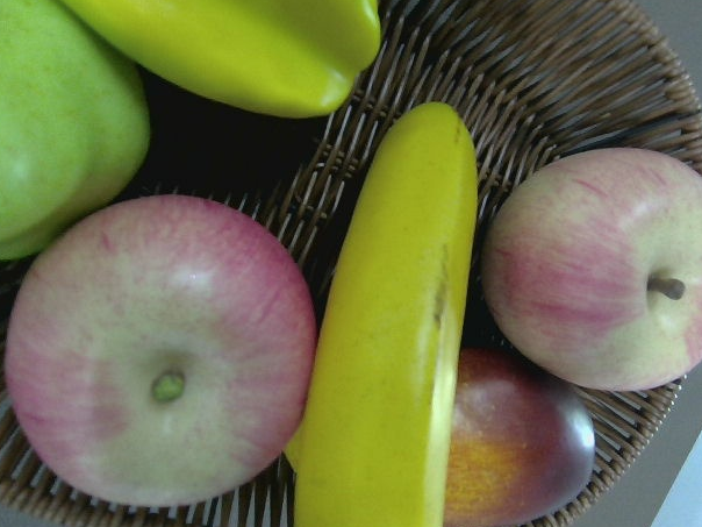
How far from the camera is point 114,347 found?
12.3 centimetres

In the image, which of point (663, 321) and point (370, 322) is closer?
point (370, 322)

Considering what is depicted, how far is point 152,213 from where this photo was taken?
13.2 cm

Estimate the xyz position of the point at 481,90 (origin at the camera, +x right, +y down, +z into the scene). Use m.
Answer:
(0.052, -0.069, 0.213)

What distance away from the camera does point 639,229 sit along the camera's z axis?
0.522 feet

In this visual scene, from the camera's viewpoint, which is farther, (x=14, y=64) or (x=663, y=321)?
(x=663, y=321)

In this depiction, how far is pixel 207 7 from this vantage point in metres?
0.127

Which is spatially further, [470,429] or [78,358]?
[470,429]

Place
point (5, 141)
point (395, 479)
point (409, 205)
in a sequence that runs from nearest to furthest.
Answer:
point (5, 141) < point (395, 479) < point (409, 205)

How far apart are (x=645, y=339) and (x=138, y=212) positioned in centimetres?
15.1

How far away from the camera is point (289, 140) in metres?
0.196

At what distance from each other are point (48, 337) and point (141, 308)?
0.021 m

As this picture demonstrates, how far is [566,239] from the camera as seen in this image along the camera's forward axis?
0.164 m

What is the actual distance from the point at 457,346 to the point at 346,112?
10.1 centimetres

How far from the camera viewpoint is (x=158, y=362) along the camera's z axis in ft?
0.416

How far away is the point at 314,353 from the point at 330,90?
75 mm

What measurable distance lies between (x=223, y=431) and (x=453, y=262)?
7.6 cm

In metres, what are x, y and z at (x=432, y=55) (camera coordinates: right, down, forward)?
(0.031, -0.080, 0.205)

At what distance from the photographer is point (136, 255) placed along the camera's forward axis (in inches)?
4.89

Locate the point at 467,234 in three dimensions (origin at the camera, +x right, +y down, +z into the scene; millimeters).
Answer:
(35, -9, 161)

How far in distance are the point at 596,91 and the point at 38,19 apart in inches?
7.26

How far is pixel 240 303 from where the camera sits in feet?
0.424

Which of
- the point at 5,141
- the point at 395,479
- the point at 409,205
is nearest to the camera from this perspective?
the point at 5,141
